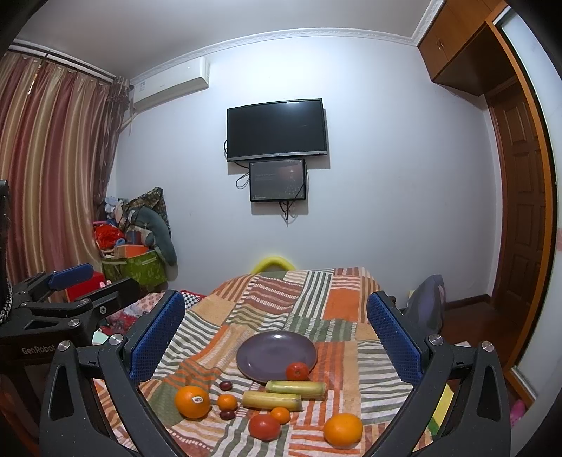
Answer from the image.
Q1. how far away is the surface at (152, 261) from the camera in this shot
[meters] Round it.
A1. About 1.55 m

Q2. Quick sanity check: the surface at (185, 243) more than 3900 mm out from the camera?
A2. No

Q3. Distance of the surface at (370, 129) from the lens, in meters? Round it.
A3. About 1.36 m

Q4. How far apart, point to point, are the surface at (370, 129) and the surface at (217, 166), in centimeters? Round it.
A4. About 120 cm

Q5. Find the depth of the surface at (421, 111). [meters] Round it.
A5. About 1.25 m

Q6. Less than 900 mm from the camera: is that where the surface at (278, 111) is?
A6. No

